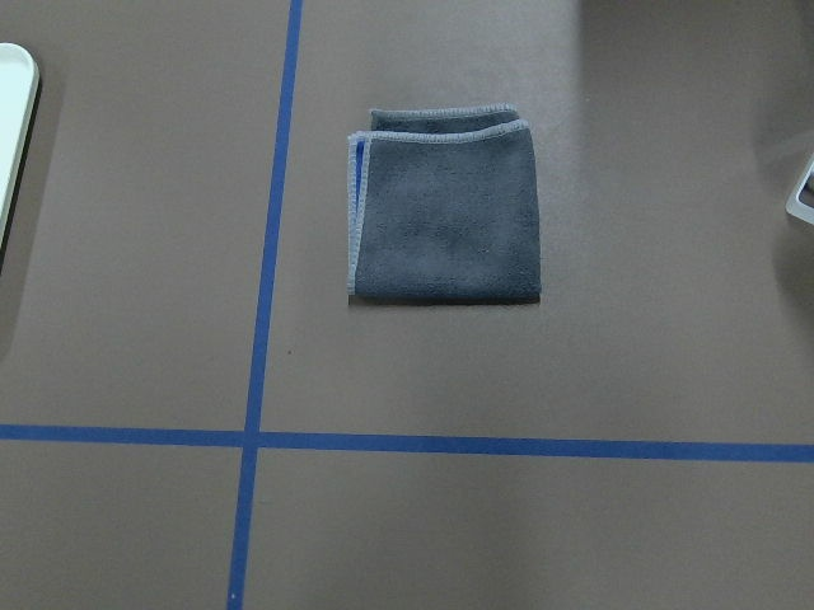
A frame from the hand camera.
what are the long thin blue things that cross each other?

they're blue lines, maybe tape, running across the flat surface.

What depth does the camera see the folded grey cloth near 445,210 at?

38.9 centimeters.

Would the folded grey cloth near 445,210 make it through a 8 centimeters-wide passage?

no

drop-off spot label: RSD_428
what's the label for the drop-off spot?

RSD_428

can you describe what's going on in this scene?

a folded dark grey cloth lies on a flat greyish-brown surface marked with two crossing blue lines. parts of white objects poke in at the left and right edges.

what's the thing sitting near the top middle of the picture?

a folded grey cloth

